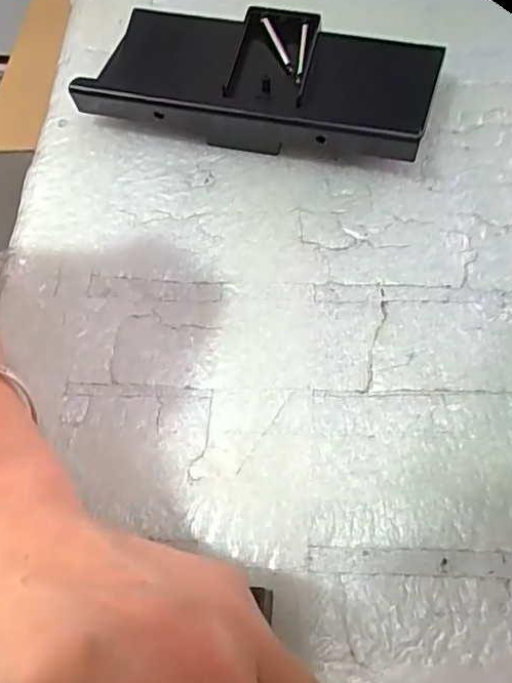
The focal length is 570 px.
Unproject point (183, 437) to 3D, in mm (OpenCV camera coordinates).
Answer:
(-29, 38, 227)

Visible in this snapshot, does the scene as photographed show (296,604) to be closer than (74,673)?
No

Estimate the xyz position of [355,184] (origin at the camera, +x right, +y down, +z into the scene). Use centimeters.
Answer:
(4.8, -7.7, 27.9)

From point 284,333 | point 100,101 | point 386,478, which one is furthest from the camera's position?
point 100,101

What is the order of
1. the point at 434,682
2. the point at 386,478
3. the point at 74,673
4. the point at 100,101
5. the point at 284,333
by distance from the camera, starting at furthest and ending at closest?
the point at 100,101
the point at 284,333
the point at 386,478
the point at 434,682
the point at 74,673

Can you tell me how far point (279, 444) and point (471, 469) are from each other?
0.241 ft

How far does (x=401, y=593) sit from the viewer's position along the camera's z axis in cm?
19.9

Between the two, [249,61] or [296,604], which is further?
[249,61]

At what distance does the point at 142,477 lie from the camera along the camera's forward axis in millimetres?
217

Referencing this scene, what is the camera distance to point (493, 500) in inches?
8.30

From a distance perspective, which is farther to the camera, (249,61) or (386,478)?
(249,61)

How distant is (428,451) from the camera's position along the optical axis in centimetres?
21.9

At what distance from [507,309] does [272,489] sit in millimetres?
128

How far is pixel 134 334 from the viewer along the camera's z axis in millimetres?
247

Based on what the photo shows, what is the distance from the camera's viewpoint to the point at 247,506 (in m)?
0.214

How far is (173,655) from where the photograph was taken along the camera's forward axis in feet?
0.395

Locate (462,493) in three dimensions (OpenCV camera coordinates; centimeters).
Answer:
(7.7, 5.7, 21.3)

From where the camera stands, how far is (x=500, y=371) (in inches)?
9.24

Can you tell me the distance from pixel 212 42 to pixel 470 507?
0.893 feet

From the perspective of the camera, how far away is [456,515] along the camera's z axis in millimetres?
209

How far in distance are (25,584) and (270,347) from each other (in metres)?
0.135

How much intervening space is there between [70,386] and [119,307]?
0.138 feet

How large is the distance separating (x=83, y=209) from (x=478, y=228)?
0.187 meters
